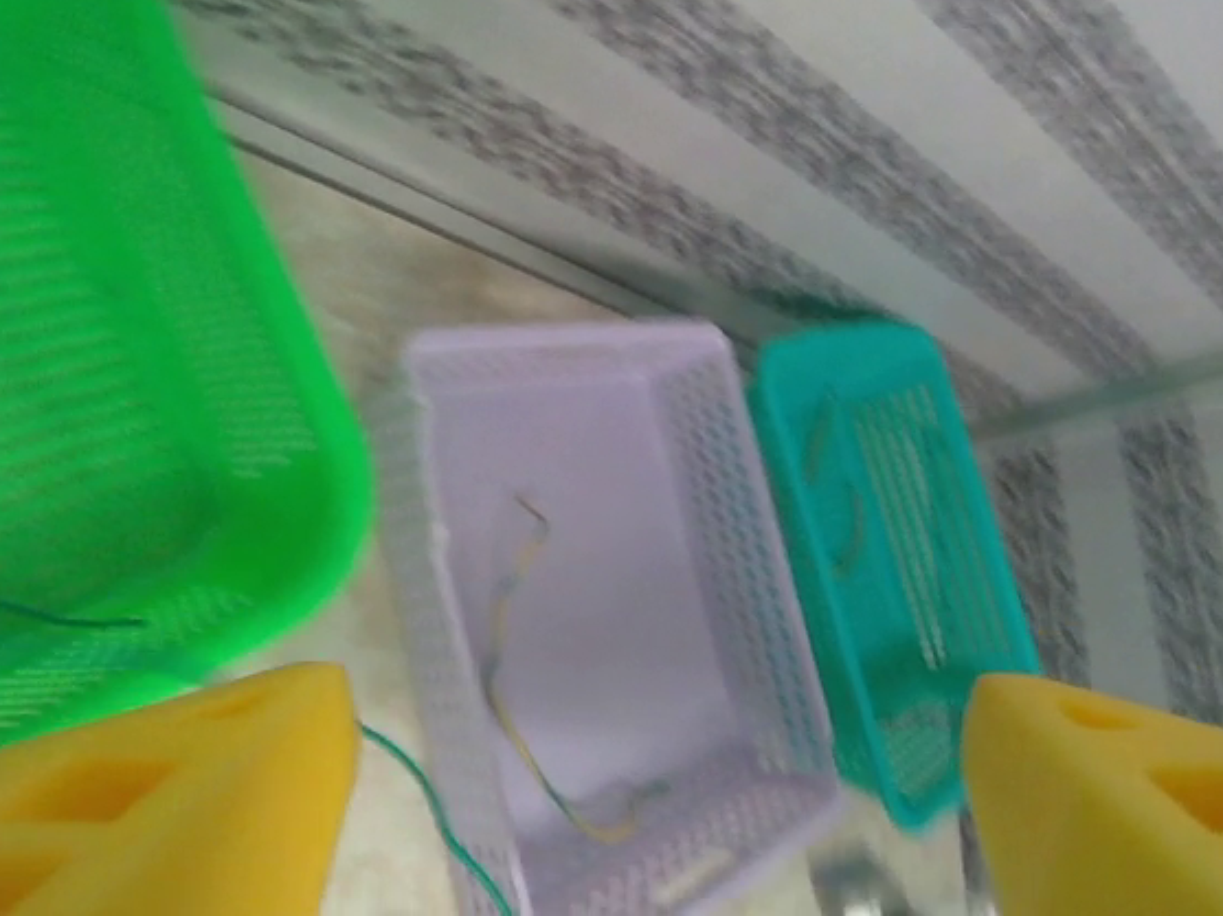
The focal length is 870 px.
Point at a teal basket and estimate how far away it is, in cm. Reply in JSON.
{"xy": [905, 587], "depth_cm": 80.1}
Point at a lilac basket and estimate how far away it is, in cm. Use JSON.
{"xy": [657, 668], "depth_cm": 59.4}
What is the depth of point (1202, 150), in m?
0.545
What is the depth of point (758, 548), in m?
0.604
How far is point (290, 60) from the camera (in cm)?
49.2
